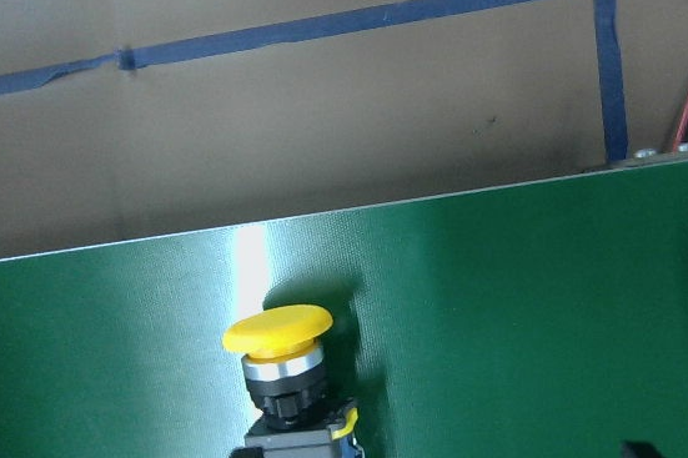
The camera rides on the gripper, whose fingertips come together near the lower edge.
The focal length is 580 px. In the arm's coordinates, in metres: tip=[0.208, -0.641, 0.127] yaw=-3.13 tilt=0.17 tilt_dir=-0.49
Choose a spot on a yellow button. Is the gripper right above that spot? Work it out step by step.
Yellow button: pixel (281, 335)
Going straight down, the gripper lands at: (451, 393)
Offset right in the image: about -0.058 m
Offset up in the image: about 0.027 m
Image right, in the arm's axes = (cos(yaw), sin(yaw)) = (cos(-3.13), sin(-3.13)) = (-1.000, -0.012)
Image up, in the arm's axes = (-sin(yaw), cos(yaw)) = (0.012, -1.000)
Move = offset right * image right + offset up * image up = -0.058 * (-1.000, -0.012) + 0.027 * (0.012, -1.000) = (0.058, -0.026) m
Target = tip + move = (0.208, -0.641) + (0.058, -0.026) = (0.266, -0.667) m
Length of the move = sqrt(0.058^2 + (-0.026)^2) = 0.064 m
Lined up (within 0.02 m)? 0.064 >= 0.02, so no
